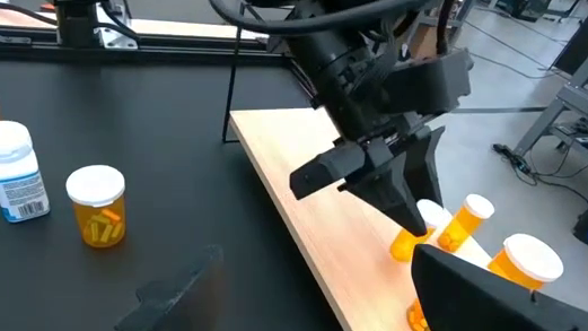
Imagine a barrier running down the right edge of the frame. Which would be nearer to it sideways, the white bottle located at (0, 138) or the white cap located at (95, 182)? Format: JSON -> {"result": "the white cap"}
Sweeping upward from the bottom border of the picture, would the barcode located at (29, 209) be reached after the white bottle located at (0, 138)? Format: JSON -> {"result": "no"}
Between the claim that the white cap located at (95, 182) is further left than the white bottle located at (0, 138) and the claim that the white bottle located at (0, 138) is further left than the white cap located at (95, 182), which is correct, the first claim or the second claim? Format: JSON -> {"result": "the second claim"}
